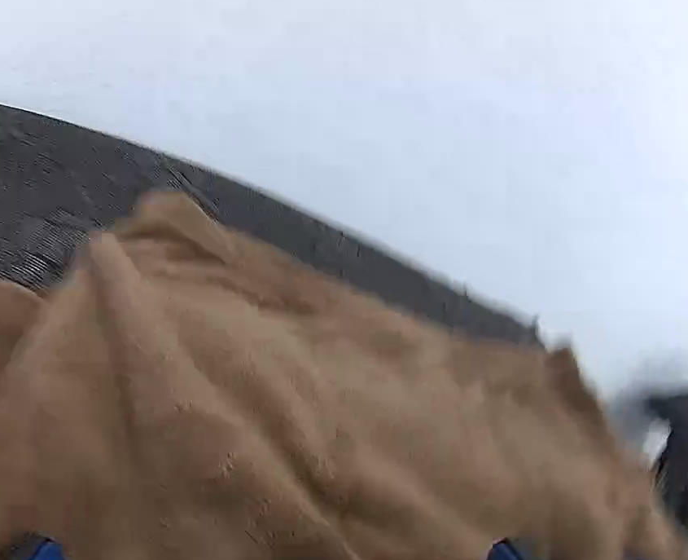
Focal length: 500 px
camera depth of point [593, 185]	57.7 cm.
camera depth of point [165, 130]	40.4 cm.
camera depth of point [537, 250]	61.5 cm.
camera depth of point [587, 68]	47.5 cm.
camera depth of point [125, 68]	36.0 cm.
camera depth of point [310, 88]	42.1 cm.
